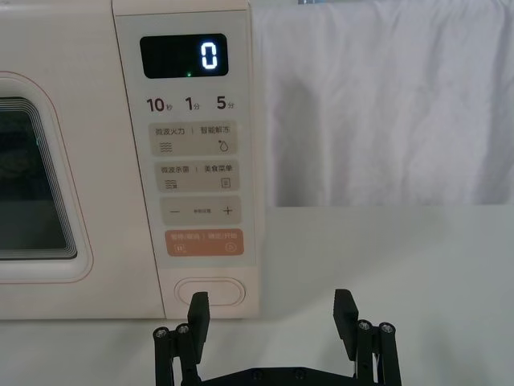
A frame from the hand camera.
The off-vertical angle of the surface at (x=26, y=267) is 20 degrees.
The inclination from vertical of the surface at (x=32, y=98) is 4 degrees.
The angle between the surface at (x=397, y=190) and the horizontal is 89 degrees.
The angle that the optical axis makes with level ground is 23 degrees.
